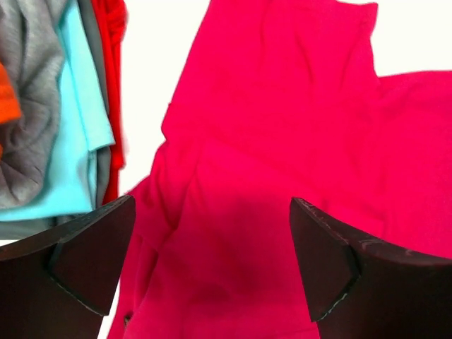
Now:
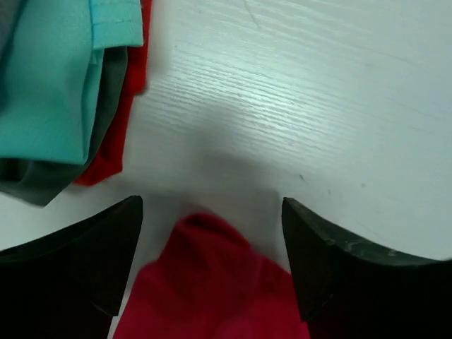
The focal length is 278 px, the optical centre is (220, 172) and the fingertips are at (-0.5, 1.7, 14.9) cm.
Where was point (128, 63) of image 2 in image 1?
[111, 153]
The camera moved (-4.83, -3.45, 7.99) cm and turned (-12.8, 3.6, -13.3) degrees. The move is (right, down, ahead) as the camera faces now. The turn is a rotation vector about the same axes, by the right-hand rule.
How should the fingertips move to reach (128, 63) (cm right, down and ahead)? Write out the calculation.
In image 1: (111, 153)
Lens distortion: small
Without the rotation = (111, 153) rotated by (12.8, -3.6, 13.3) degrees = (99, 58)
Disparity in x = 99 - 128 = -29 px
Pixels from centre = 99 - 220 = -121 px
Depth = (focal length * move right - pixels from centre * move ahead) / disparity = (278 * (-4.83) - (-121) * 7.99) / (-29) = (-1342.74 - (-966.79)) / (-29) = -375.95 / (-29) = 13.0 cm
Right of the camera = (x - centre x) * depth / focal length = (128 - 220) * 13.0 / 278 = -4.3 cm
Down from the camera = (y - centre y) * depth / focal length = (63 - 172) * 13.0 / 278 = -5.1 cm
From the fingertips = (right, down, depth) - fingertips = (-4.3, -5.1, 13.0) - (-0.5, 1.7, 14.9) = (-3.8, -6.8, -1.9) cm
If I closed now, would that point be between the fingertips? no
